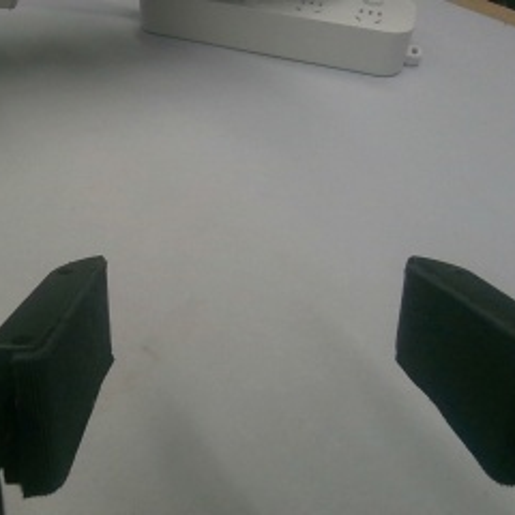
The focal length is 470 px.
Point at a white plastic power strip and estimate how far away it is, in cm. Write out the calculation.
Pixel: (350, 35)
Edges: (179, 37), (410, 37)
Span in pixels = 410 − 179 = 231 px
Physical span ≈ 16.3 cm
Depth = focal length × physical span ÷ span in pixels = 470 × 16.3 ÷ 231 = 33.2 cm
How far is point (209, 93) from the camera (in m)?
0.302
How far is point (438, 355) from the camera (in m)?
0.090
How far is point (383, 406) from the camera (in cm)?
16.5
